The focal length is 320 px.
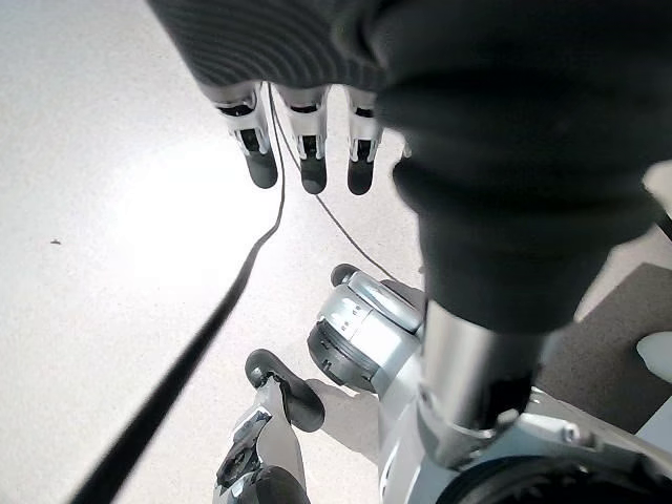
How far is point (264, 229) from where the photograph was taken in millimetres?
656

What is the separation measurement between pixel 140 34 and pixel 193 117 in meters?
0.212

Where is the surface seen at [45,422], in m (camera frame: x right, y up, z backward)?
(-0.570, -0.293, -0.645)

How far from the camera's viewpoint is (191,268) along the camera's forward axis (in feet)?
2.148

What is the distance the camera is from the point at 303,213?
663mm

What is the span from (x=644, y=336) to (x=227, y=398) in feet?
2.852

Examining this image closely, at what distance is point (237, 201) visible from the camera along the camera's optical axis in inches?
25.92

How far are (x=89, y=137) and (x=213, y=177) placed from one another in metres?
0.271

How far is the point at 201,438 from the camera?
64.7cm

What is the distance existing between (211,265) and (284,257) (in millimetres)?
147

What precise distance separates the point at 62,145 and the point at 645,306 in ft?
4.114

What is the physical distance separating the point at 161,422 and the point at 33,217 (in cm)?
49.3

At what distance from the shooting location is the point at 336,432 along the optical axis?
0.662 m

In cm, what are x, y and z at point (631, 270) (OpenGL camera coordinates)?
(63.0, 1.1, -68.4)

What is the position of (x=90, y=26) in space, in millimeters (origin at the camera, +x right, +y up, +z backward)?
(-505, 522, -681)

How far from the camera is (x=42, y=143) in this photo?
2.199ft

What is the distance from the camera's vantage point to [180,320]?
651 millimetres

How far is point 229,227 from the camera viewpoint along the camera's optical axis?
657mm
